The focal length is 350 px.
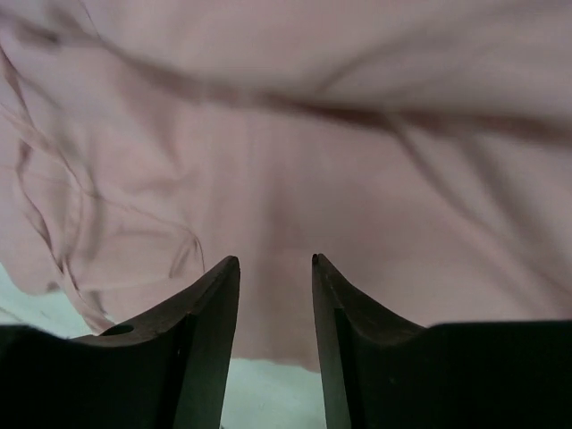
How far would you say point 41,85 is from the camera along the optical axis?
0.252 meters

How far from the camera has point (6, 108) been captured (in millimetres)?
267

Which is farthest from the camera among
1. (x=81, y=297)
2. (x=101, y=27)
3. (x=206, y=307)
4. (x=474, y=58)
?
(x=81, y=297)

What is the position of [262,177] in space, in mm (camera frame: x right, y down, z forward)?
(-15, -24, 213)

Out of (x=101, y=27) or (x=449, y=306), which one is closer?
(x=449, y=306)

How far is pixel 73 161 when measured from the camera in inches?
10.13

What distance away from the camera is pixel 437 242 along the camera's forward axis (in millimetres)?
189

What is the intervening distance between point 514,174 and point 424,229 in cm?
5.0

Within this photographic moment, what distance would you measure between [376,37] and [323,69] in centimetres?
3.0

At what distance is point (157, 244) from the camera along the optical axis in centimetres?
24.9

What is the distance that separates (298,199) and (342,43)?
0.087 metres

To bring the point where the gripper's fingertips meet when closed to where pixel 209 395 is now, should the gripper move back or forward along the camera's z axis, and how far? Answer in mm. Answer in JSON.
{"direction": "back", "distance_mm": 55}

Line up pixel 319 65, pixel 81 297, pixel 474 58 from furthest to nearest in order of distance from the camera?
1. pixel 81 297
2. pixel 319 65
3. pixel 474 58

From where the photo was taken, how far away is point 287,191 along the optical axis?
0.210m

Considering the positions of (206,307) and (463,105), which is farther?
(463,105)

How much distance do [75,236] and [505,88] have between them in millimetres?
298

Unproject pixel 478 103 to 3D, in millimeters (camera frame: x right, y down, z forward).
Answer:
(92, -55, 169)

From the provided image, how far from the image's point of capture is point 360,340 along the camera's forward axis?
0.063 metres

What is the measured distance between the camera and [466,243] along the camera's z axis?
0.605 feet

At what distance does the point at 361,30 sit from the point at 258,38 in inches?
2.23

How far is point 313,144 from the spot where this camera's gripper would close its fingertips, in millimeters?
80

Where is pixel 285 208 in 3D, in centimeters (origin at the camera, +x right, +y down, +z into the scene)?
(-0.1, -0.5, 21.2)

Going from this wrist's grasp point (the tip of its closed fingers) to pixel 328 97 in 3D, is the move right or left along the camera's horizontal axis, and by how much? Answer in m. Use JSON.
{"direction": "right", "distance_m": 0.027}

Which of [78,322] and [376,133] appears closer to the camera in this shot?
[376,133]

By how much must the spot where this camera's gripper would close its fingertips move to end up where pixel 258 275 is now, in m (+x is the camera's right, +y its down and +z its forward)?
(-0.013, 0.019, 0.079)

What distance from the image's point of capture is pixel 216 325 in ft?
0.335

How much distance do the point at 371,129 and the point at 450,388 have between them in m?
0.171
